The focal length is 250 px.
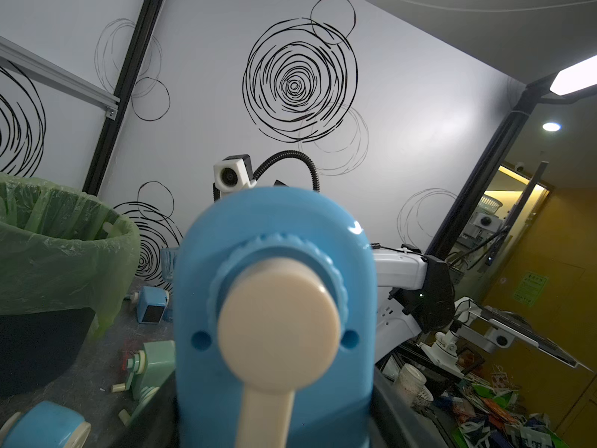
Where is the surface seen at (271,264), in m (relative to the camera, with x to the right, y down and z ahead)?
(-0.007, 0.009, 0.060)

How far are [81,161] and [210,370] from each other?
86.5 centimetres

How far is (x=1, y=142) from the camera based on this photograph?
0.453 metres

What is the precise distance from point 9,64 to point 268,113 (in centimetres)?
54.6

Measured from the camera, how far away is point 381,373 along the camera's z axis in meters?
0.090

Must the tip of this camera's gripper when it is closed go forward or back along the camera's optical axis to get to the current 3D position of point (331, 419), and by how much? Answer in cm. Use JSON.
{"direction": "back", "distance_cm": 1.7}

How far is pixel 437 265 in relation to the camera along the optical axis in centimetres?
43.7

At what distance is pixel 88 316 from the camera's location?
0.348 m

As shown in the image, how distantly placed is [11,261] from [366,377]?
38.7cm

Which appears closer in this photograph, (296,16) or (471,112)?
(296,16)

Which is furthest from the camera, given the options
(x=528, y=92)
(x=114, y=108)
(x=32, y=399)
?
(x=528, y=92)

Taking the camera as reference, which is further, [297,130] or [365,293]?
[297,130]

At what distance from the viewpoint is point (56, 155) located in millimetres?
577

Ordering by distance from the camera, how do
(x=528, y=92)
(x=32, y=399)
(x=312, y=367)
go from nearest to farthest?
(x=312, y=367)
(x=32, y=399)
(x=528, y=92)

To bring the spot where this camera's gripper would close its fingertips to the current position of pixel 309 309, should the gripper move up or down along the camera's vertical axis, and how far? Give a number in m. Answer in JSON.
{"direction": "up", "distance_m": 0.033}

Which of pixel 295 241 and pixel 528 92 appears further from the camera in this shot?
pixel 528 92

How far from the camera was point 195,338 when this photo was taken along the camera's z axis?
0.227ft

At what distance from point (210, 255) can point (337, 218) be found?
0.037m

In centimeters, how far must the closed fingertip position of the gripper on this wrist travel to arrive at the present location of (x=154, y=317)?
60.7

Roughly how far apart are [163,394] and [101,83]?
83.4cm

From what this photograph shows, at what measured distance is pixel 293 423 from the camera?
0.075 m

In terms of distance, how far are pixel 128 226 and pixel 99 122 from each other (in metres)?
0.467

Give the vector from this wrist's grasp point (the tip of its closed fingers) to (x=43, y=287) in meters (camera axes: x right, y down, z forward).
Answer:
(-0.301, 0.021, 0.178)

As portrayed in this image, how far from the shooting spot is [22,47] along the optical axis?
424 mm

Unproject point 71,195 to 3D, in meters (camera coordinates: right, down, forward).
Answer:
(-0.407, -0.048, 0.406)

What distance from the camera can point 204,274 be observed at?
67mm

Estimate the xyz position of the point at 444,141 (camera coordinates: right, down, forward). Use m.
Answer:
(0.403, -0.217, 0.753)
